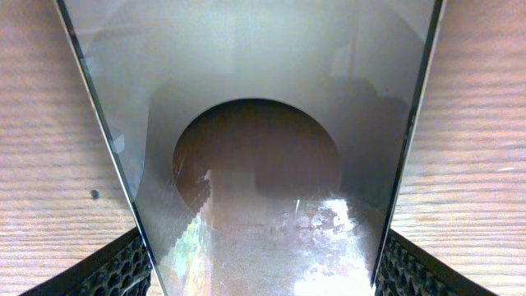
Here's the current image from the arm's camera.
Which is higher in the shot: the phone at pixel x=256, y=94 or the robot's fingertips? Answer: The phone at pixel x=256, y=94
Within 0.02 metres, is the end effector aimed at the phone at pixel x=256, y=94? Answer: No
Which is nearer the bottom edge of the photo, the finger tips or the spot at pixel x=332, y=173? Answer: The finger tips
